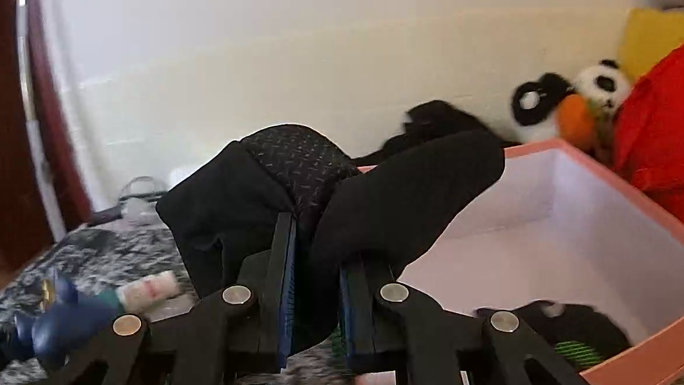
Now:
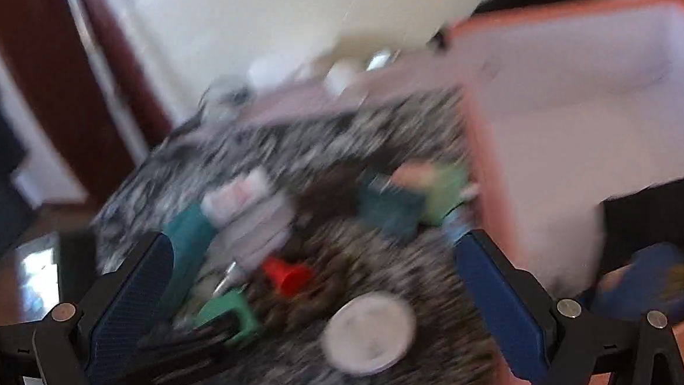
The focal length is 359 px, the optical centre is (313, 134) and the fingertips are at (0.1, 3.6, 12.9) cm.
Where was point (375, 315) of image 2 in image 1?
out of view
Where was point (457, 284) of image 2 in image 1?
[332, 381]
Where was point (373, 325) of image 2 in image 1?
out of view
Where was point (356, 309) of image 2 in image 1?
out of view
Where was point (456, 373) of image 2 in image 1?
out of view
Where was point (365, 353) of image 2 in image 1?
out of view
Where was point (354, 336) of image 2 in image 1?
out of view
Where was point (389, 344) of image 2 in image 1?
out of view
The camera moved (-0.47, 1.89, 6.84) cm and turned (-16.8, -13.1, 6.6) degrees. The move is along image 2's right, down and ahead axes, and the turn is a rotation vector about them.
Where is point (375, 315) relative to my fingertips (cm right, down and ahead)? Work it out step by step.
Match in image 1: out of view, so can't triangulate
Depth ≈ 22.8 cm
Right of the camera ≈ 4.3 cm
Down from the camera ≈ 12.7 cm
Offset = (right, down, depth) − fingertips = (4.3, 12.7, 22.8) − (0.1, 3.6, 12.9) = (4.2, 9.1, 9.9) cm
Between the fingers? no
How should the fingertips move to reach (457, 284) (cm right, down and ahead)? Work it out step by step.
Match in image 1: (332, 381)
Lens distortion: too large to triangulate
Depth ≈ 24.5 cm
Right of the camera ≈ 11.1 cm
Down from the camera ≈ 11.6 cm
Offset = (right, down, depth) − fingertips = (11.1, 11.6, 24.5) − (0.1, 3.6, 12.9) = (11.0, 8.0, 11.6) cm
Between the fingers? no
